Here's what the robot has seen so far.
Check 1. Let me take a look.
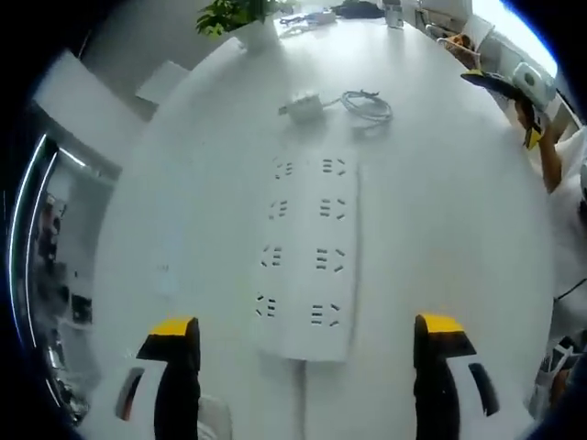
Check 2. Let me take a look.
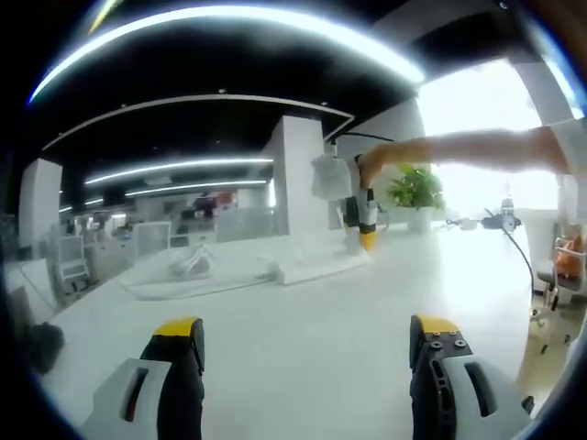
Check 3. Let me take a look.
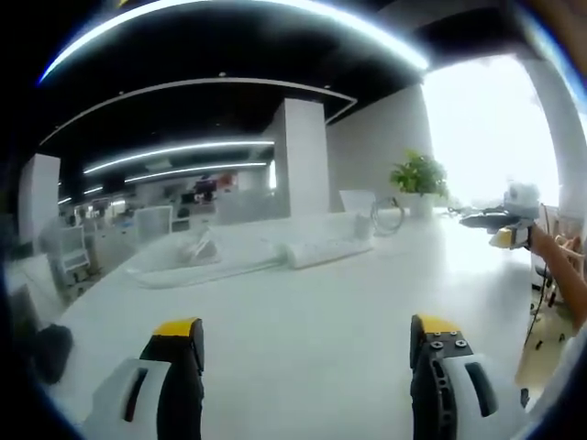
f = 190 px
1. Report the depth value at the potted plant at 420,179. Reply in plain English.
797 mm or so.
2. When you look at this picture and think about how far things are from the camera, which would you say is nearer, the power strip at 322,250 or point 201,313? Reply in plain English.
Point 201,313, by the look of it.
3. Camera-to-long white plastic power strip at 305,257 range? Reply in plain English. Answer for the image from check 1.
Around 160 mm.
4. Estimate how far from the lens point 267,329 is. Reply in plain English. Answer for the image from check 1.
Maybe 150 mm.
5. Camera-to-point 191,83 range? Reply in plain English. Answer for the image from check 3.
Close to 1720 mm.
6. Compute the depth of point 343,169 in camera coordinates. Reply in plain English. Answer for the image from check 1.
Close to 184 mm.
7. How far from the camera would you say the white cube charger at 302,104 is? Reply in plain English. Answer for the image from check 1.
About 224 mm.
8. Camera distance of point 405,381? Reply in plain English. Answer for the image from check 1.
Estimated at 126 mm.
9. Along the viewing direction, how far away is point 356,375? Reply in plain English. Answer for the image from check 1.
The depth is 144 mm.
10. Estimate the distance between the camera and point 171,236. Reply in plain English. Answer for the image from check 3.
I'd estimate 782 mm.
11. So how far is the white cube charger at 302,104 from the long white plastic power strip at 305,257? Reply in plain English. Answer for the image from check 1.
Estimated: 204 mm.
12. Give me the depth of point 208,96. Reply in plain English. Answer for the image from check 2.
Approximately 1971 mm.
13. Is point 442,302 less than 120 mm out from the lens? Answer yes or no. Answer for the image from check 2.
No
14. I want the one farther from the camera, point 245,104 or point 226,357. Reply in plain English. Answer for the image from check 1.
That would be point 245,104.
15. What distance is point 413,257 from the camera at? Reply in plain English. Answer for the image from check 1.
Estimated at 165 mm.
